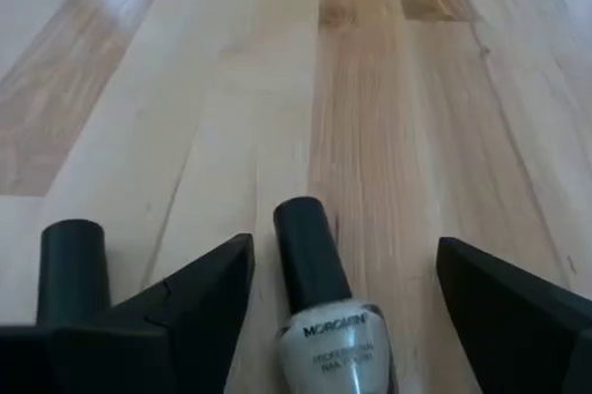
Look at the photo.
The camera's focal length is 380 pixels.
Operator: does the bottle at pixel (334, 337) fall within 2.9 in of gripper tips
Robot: Yes
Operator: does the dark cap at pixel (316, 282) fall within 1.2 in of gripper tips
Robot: Yes
